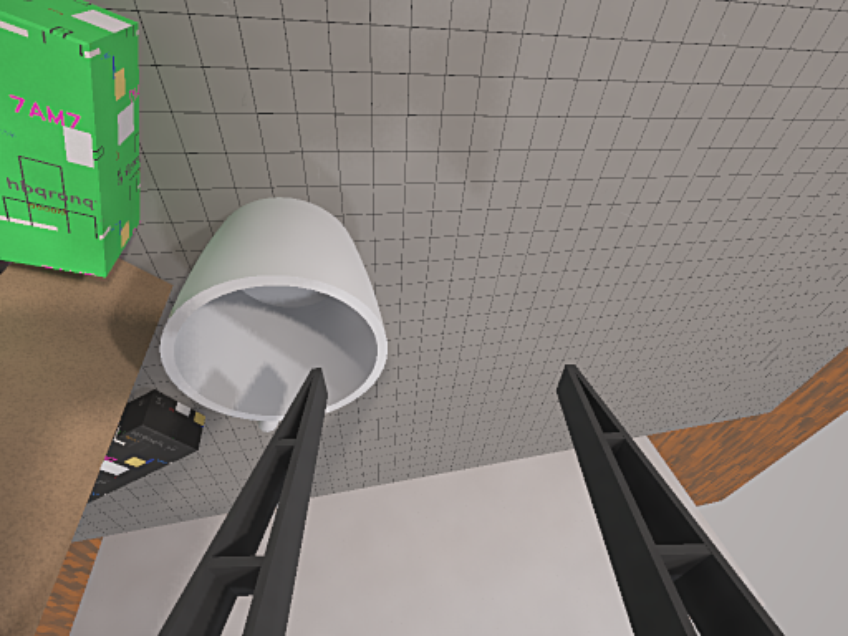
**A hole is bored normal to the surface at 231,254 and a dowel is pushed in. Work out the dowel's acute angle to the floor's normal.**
about 86 degrees

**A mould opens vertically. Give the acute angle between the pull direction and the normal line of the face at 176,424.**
about 90 degrees

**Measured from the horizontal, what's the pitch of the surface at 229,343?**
about 85 degrees

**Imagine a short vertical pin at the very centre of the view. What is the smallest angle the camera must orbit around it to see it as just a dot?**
about 45 degrees

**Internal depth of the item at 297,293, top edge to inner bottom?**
about 7.0 cm

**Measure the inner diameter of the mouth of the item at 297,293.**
about 7.7 cm

